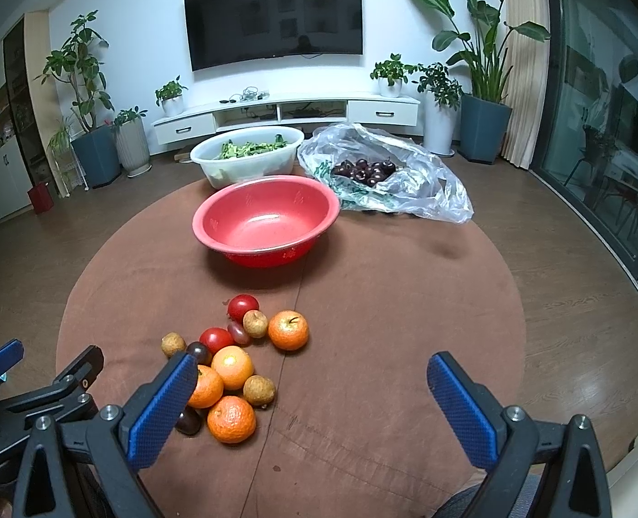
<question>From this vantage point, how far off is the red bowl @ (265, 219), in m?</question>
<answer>0.430 meters.</answer>
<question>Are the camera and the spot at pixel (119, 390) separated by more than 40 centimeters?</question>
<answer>No.</answer>
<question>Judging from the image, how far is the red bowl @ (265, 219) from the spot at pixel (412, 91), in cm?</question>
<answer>203.0 centimeters.</answer>
